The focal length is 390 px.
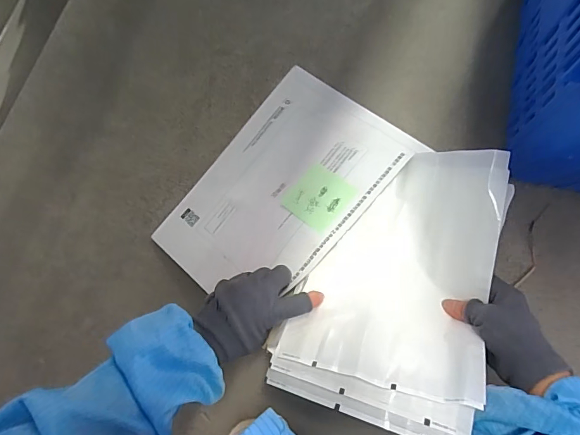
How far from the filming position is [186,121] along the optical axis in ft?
1.92

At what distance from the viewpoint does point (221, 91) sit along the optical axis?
1.912 feet

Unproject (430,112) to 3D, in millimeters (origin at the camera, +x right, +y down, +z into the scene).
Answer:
(197, -147, 546)

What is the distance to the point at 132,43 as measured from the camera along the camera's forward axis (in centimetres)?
60.0

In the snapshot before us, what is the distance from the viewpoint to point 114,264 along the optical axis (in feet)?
1.87

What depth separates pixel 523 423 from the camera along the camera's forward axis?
31.4cm

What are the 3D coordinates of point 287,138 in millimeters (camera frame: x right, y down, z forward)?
(-4, -111, 546)

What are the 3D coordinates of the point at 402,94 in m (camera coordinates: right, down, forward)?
(0.159, -0.174, 0.553)

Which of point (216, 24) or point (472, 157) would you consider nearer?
point (472, 157)

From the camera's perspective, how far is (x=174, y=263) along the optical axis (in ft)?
1.79

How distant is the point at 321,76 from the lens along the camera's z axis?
56.7 centimetres

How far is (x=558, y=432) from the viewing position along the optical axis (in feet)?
0.98

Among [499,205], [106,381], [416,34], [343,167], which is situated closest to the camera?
[106,381]

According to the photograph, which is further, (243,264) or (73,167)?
(73,167)

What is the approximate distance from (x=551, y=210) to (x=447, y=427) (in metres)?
0.31

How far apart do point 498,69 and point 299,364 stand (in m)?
0.47

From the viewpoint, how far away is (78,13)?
2.000 ft

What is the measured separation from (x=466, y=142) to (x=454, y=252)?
0.585 ft

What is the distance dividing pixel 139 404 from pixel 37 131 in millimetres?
472

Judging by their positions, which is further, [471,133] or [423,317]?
[471,133]

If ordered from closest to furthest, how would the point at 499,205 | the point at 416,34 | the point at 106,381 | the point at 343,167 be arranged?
the point at 106,381
the point at 499,205
the point at 343,167
the point at 416,34

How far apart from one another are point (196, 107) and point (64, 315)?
36.1cm

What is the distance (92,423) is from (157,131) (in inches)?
16.20
